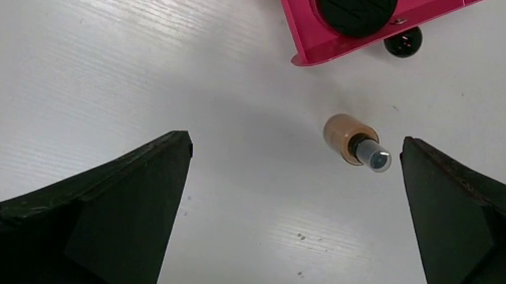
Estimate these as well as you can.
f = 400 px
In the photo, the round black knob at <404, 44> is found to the right of the gripper.
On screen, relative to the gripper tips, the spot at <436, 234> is lower.
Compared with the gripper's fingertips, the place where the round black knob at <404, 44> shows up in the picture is higher.
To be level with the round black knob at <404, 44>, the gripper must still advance 14.4 cm.
